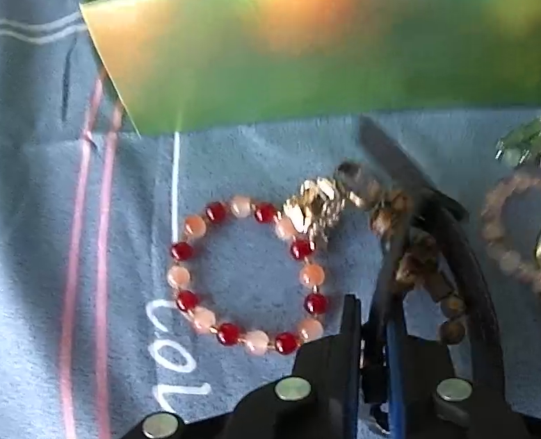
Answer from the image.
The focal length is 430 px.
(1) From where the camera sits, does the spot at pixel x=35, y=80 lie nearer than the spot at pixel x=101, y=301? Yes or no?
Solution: No.
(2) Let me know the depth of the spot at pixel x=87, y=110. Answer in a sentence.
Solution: The spot at pixel x=87, y=110 sits about 19.7 cm away.
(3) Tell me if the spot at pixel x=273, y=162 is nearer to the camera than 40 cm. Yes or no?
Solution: Yes.
